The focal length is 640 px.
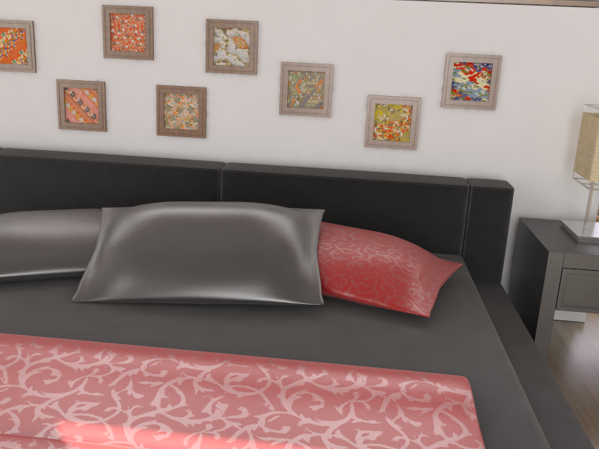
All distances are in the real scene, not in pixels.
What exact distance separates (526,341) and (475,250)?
1.55 feet

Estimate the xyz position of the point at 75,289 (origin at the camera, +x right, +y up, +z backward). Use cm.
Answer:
(-67, -19, -189)

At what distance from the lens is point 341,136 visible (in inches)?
98.1

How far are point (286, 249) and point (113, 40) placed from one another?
3.94ft

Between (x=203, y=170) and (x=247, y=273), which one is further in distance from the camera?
(x=203, y=170)

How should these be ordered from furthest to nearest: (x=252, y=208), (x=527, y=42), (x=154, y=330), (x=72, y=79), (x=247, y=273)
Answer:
1. (x=72, y=79)
2. (x=527, y=42)
3. (x=252, y=208)
4. (x=247, y=273)
5. (x=154, y=330)

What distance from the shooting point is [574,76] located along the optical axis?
2356 millimetres

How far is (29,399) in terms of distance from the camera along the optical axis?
129 centimetres

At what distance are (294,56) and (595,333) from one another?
5.16ft

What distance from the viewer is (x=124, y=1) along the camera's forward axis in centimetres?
241

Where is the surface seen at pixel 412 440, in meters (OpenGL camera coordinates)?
(0.21, -0.41, -1.24)

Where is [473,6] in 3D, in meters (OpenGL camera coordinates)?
(0.63, 0.79, -2.31)

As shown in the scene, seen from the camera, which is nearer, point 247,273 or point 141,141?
point 247,273

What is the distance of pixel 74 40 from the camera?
2474mm

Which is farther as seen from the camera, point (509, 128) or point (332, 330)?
point (509, 128)

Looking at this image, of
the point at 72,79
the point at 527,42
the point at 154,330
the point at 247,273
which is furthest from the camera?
the point at 72,79

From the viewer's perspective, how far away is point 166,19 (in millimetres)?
2421

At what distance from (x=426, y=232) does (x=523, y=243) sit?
0.36 metres

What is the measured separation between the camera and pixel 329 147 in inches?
98.8

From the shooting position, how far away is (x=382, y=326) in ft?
5.79

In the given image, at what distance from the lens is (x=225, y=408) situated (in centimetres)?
130

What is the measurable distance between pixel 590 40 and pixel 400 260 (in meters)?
1.14

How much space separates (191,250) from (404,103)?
106 cm
